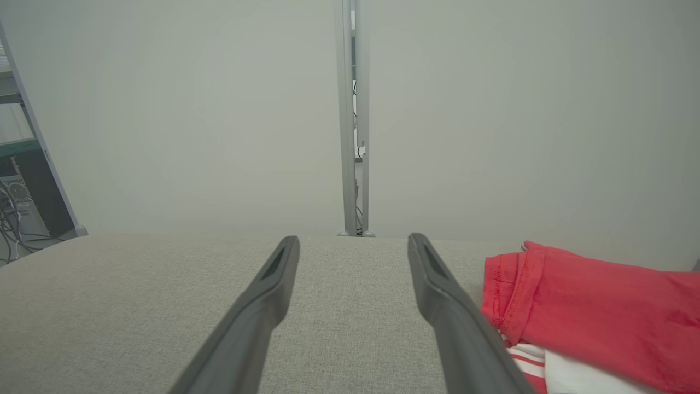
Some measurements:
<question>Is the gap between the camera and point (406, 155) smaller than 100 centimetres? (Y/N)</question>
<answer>Y</answer>
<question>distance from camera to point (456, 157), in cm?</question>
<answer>approx. 69.6 centimetres</answer>
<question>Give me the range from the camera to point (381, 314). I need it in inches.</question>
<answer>approx. 11.5 inches</answer>
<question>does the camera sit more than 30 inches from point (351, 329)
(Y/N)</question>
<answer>N</answer>
